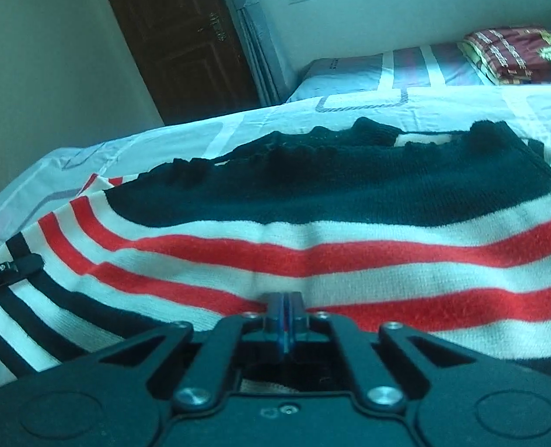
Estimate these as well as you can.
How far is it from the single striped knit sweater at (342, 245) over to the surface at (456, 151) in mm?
Measured point to point, the single striped knit sweater at (342, 245) and the surface at (456, 151) are 127 millimeters apart.

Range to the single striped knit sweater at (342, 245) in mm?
The camera sees the single striped knit sweater at (342, 245) at a depth of 157 millimeters.

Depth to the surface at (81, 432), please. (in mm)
The distance from the camera to the surface at (81, 432) is 41 millimeters.

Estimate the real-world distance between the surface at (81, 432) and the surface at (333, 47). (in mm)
The vector from the surface at (81, 432) to the surface at (333, 47) has a length of 1821 millimeters.

